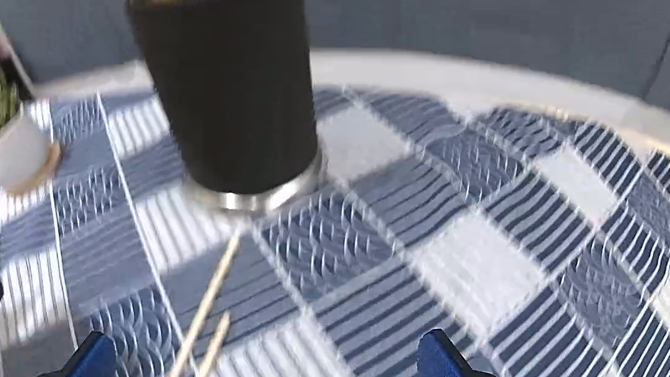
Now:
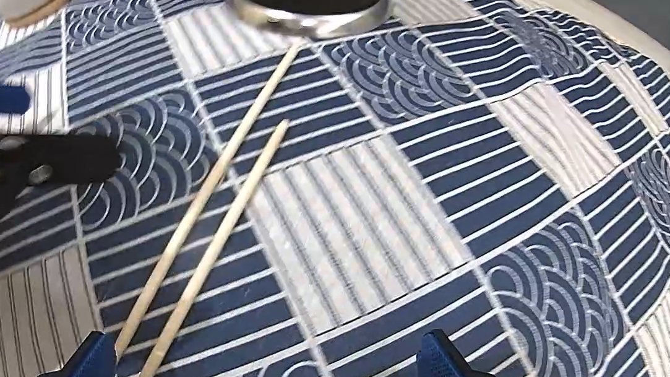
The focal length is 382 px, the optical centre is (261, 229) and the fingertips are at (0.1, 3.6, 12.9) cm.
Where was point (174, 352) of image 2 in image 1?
out of view
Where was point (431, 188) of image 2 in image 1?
[345, 359]
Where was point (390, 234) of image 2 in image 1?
out of view
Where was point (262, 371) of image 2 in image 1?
out of view
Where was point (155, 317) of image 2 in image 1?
out of view
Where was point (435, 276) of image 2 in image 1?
out of view
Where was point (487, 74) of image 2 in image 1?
[409, 220]
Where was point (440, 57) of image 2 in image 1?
[365, 214]
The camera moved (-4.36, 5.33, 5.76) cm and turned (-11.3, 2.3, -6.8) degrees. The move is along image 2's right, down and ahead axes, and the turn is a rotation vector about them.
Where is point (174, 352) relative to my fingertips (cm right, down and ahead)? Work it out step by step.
Same point in image 1: out of view, so can't triangulate
Depth by eye ~ 13.2 cm
Right of the camera ~ -3.2 cm
Down from the camera ~ 4.5 cm
Offset = (right, down, depth) - fingertips = (-3.2, 4.5, 13.2) - (0.1, 3.6, 12.9) = (-3.3, 0.9, 0.3) cm
Is that point where the fingertips would close? maybe
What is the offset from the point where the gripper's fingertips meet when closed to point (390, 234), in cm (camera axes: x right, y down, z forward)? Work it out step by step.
Same point in image 1: out of view, so can't triangulate
Depth by eye ~ 14.8 cm
Right of the camera ~ 5.2 cm
Down from the camera ~ 0.2 cm
Offset = (right, down, depth) - fingertips = (5.2, 0.2, 14.8) - (0.1, 3.6, 12.9) = (5.1, -3.4, 1.9) cm
Is that point where the fingertips would close? no
